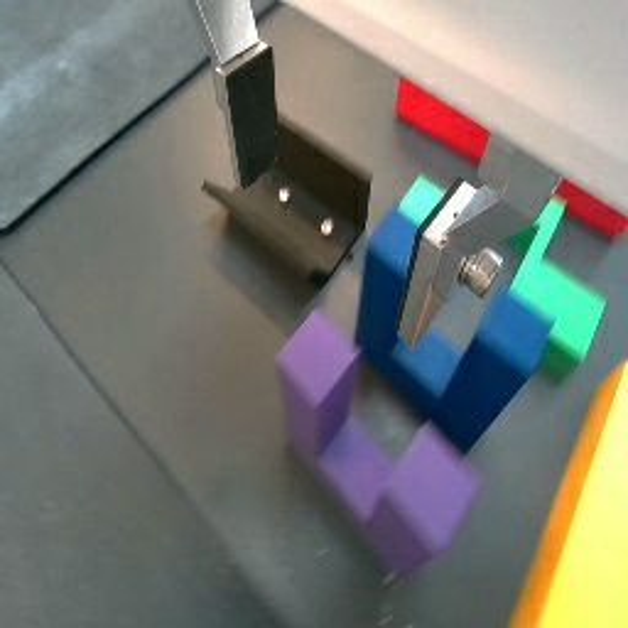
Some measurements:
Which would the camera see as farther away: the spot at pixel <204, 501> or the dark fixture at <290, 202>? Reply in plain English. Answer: Comparing the dark fixture at <290, 202> and the spot at pixel <204, 501>, the more distant object is the dark fixture at <290, 202>.
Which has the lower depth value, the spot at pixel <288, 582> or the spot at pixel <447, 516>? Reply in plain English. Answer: Weighing the spot at pixel <288, 582> against the spot at pixel <447, 516> for camera distance, the nearer is the spot at pixel <447, 516>.
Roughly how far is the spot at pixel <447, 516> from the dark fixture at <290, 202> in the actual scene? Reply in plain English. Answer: The Euclidean distance from the spot at pixel <447, 516> to the dark fixture at <290, 202> measures 259 millimeters.
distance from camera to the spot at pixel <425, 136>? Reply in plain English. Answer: The spot at pixel <425, 136> has a depth from the camera of 405 millimeters.
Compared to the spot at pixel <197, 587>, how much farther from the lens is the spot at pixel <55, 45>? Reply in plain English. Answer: The depth gap between the spot at pixel <197, 587> and the farther spot at pixel <55, 45> is 167 millimeters.
